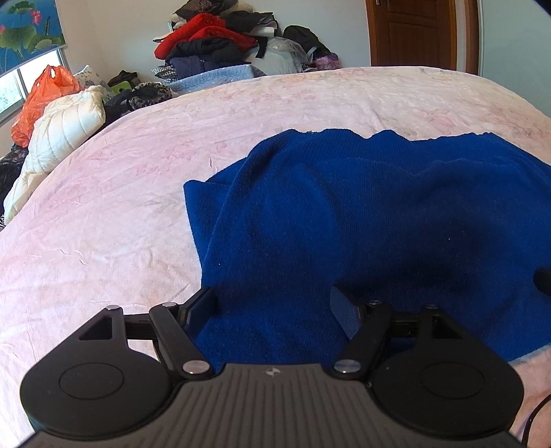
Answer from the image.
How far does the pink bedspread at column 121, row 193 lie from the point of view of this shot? 12.0 in
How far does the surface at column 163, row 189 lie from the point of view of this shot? 11.3 in
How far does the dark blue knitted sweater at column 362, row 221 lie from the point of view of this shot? 6.2 in
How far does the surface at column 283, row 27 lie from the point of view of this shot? 68.2 in
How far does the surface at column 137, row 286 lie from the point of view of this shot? 7.6 in
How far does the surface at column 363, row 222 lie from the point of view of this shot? 6.2 in
